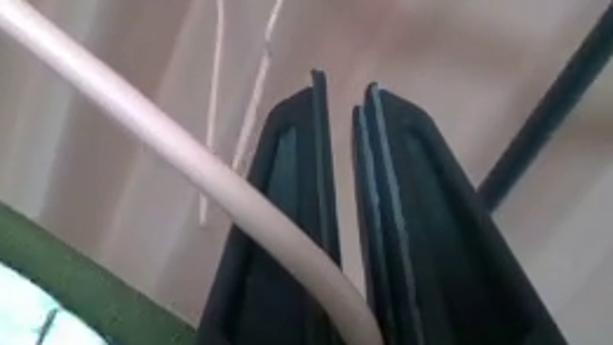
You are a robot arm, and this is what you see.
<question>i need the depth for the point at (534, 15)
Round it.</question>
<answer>about 0.72 m</answer>
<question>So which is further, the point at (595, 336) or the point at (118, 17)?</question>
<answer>the point at (595, 336)</answer>
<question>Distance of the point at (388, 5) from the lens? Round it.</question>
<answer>about 0.74 m</answer>
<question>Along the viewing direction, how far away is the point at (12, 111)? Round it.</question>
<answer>about 0.90 m</answer>
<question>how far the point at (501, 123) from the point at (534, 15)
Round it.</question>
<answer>about 0.12 m</answer>
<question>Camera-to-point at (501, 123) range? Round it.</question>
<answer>about 0.79 m</answer>
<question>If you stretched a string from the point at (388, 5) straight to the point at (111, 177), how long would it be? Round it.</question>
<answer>about 0.41 m</answer>
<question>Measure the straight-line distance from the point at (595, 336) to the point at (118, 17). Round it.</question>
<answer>about 0.66 m</answer>
